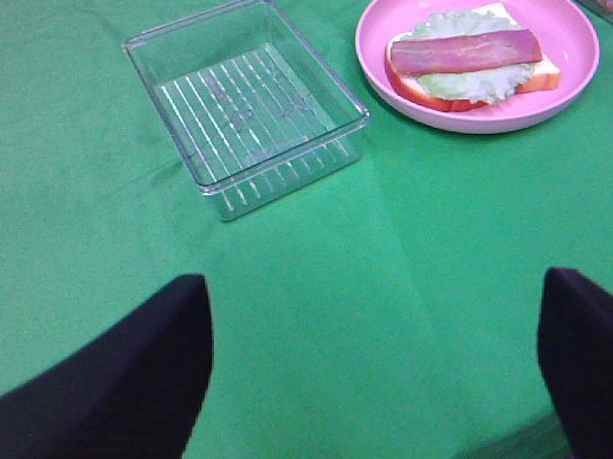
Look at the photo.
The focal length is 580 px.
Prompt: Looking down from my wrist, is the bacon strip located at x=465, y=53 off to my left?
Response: No.

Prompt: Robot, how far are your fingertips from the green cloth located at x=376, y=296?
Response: 277 mm.

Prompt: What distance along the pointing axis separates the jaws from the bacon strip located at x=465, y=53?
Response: 395 mm.

